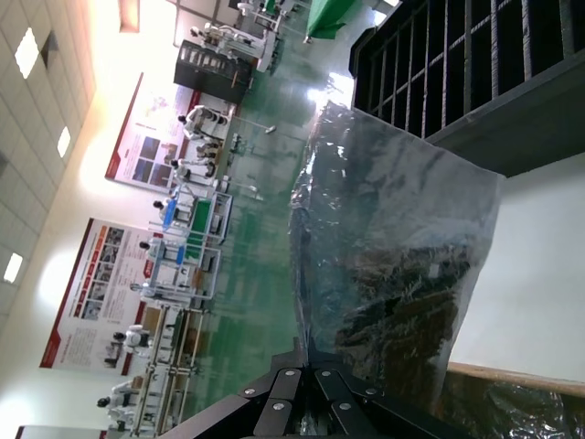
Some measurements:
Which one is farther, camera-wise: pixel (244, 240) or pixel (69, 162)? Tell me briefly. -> Looks like pixel (69, 162).
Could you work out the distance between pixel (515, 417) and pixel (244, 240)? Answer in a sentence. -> That's roughly 5.20 metres.
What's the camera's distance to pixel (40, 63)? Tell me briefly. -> 5.58 metres from the camera.
